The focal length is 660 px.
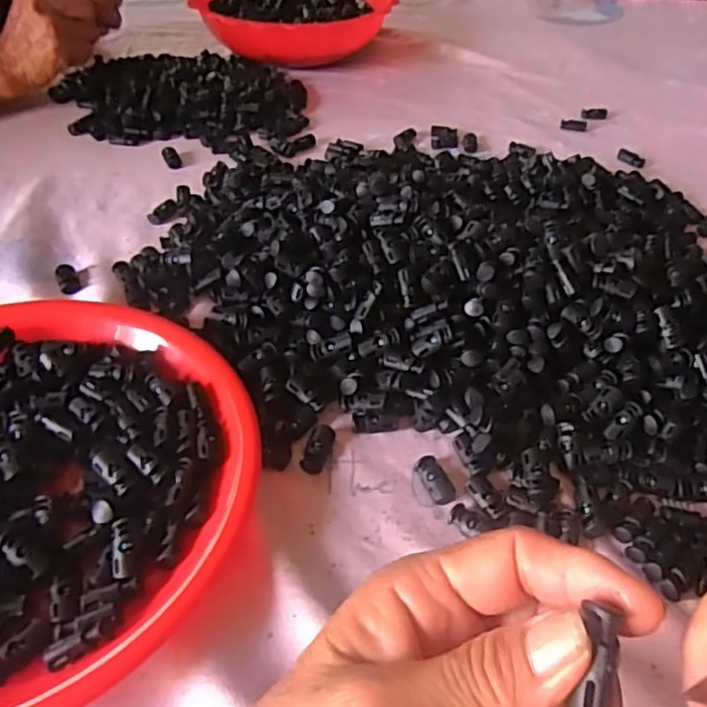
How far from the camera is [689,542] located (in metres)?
0.341

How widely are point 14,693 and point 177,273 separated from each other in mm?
269

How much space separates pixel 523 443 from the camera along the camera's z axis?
38.2 cm

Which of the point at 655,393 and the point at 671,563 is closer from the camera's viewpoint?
the point at 671,563

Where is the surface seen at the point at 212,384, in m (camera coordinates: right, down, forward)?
(-0.083, 0.018, 0.400)

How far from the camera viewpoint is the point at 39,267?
49.5 cm

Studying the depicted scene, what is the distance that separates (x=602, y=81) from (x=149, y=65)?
1.653ft

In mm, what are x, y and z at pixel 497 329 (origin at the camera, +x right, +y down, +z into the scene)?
(91, -15, 411)

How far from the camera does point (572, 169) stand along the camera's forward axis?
0.547 meters

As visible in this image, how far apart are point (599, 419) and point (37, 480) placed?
0.311 m

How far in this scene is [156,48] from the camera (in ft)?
2.610

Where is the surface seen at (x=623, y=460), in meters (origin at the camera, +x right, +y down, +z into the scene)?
(0.152, 0.060, 0.369)

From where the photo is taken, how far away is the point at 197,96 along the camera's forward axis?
652 millimetres

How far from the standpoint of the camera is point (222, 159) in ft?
1.974

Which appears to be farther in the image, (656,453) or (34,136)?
(34,136)

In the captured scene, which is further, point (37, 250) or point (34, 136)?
point (34, 136)

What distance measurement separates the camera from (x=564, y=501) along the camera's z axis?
0.364 metres

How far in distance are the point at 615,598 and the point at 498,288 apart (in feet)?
0.854

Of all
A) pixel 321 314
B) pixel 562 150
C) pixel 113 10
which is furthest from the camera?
pixel 113 10

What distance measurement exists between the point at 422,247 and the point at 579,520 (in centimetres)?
19.2

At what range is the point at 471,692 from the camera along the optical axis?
6.82 inches

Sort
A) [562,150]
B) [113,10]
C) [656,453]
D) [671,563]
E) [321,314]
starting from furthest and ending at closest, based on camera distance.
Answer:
[113,10], [562,150], [321,314], [656,453], [671,563]

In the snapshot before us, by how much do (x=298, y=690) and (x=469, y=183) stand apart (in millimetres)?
462
